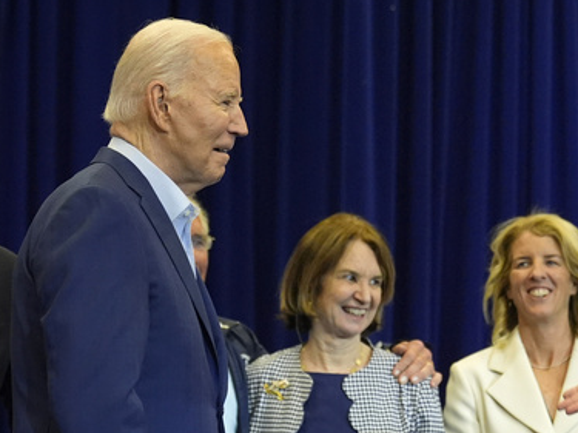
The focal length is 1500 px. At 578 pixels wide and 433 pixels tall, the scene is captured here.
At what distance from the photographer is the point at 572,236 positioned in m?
3.52

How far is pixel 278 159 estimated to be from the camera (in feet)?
17.8

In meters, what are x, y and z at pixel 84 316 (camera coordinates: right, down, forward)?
(-0.27, 0.13, 2.03)

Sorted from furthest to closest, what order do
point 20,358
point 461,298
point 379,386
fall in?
point 461,298 > point 379,386 > point 20,358

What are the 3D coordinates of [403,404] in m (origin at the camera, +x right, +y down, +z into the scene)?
(0.24, 0.40, 3.21)

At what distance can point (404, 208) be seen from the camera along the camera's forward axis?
17.4ft

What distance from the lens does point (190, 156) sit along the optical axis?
2.30 meters

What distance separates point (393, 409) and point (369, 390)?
0.07 meters

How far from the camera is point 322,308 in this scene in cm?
326

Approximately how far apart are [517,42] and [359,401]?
2.55 meters

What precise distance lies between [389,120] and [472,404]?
1.98 meters

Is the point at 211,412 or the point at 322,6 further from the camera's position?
the point at 322,6

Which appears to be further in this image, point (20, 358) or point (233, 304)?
point (233, 304)

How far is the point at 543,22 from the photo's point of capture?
5.45 metres

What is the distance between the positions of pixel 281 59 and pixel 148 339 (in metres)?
3.40

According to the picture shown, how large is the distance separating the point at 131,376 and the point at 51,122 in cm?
335

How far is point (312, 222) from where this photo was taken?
5.32 meters

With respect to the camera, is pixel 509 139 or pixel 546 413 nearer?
pixel 546 413

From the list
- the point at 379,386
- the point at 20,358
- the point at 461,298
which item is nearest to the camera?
the point at 20,358

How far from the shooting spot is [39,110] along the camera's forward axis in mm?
5292

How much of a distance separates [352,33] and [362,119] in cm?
32

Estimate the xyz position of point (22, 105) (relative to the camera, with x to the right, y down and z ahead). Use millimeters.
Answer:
(-899, -373, 5247)

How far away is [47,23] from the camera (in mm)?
5321
